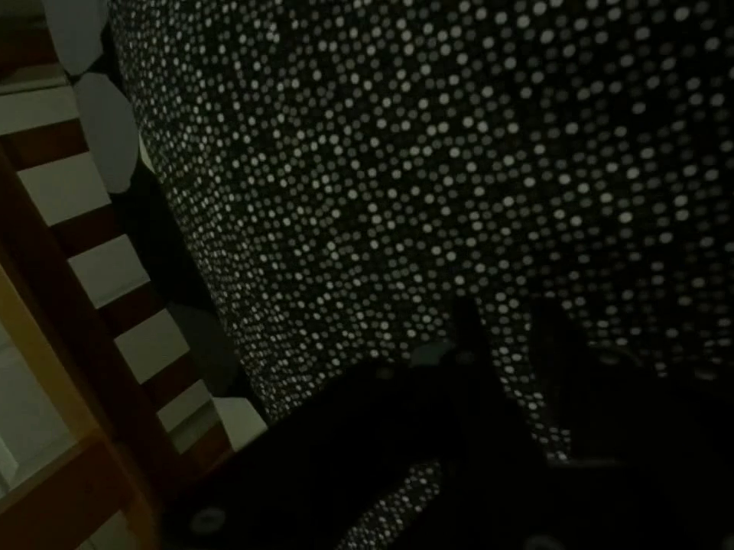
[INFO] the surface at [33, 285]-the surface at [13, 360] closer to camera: The surface at [33, 285]
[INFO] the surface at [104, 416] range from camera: 60.8 cm
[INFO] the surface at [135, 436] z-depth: 63.2 cm
